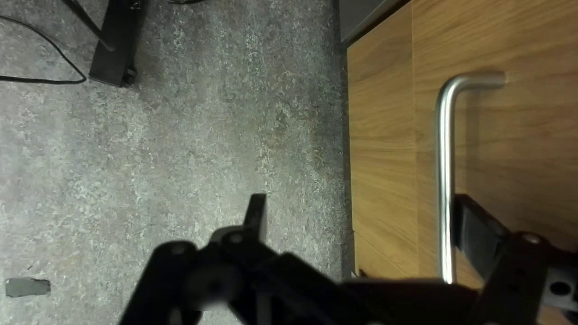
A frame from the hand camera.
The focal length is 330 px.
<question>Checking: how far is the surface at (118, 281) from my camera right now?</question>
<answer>roughly 87.4 cm</answer>
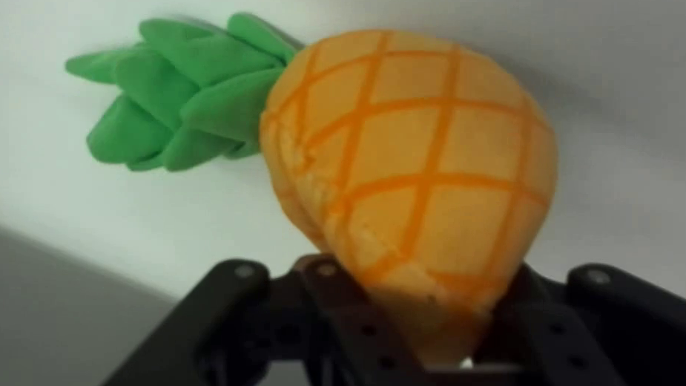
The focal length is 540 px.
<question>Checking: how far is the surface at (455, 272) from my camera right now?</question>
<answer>roughly 11.6 cm</answer>
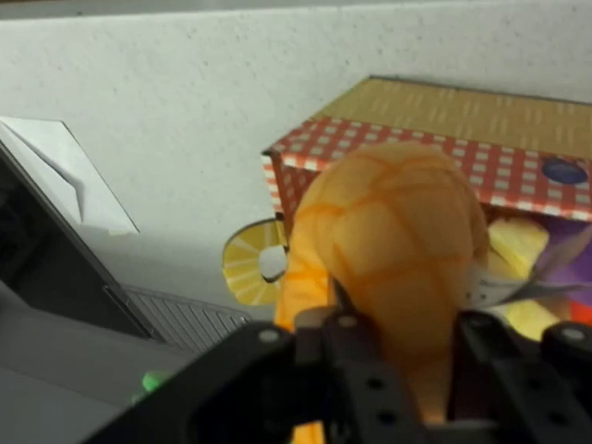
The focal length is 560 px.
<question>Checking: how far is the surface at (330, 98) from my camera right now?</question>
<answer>roughly 37.1 cm</answer>
